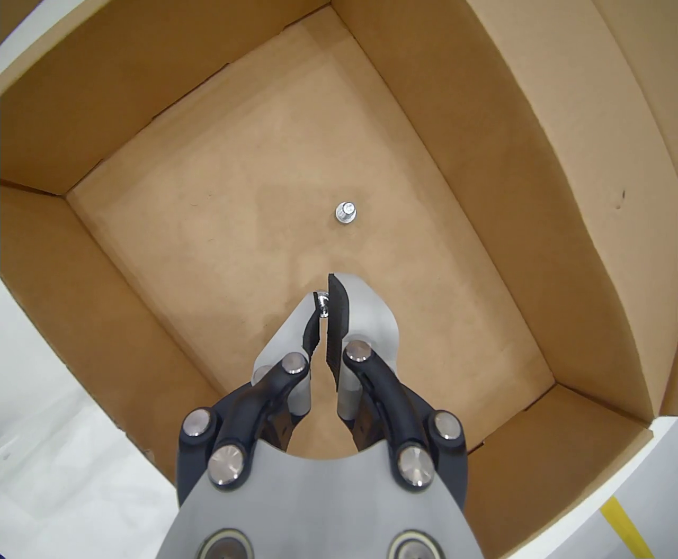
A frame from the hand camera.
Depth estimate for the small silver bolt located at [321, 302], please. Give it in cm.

12.3

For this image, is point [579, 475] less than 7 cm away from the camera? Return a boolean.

false

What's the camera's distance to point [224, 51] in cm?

14.0

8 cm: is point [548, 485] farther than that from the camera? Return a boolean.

true

